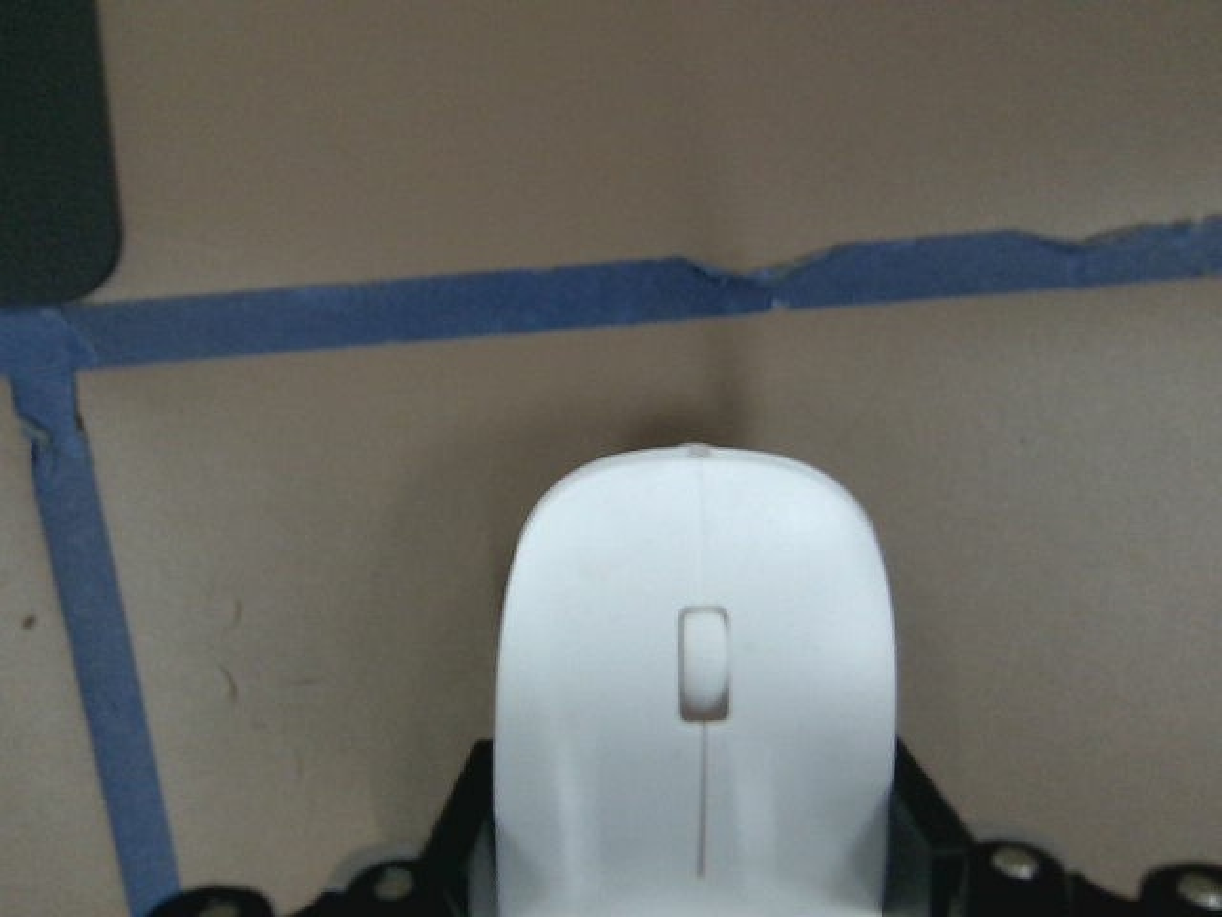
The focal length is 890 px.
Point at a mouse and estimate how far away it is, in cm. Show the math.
Position in the image: (694, 749)
Edge pixels: (497, 681), (894, 681)
Apparent size = 894 − 497 = 397 px
Actual size ≈ 5.5 cm
Distance from the camera = focal length × actual size ÷ apparent size = 890 × 5.5 ÷ 397 = 12.3 cm
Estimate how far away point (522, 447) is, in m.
0.15
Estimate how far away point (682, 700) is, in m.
0.12
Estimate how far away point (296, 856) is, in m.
0.16
